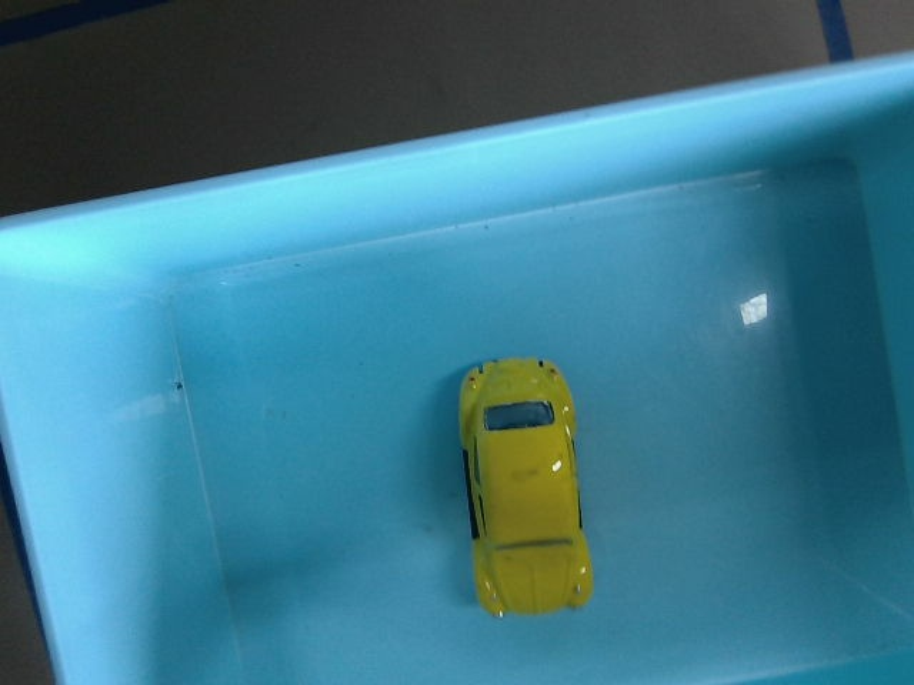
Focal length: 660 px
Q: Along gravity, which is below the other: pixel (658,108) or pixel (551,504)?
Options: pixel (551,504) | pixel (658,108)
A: pixel (551,504)
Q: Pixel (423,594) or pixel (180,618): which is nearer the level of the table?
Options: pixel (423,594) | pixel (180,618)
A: pixel (423,594)
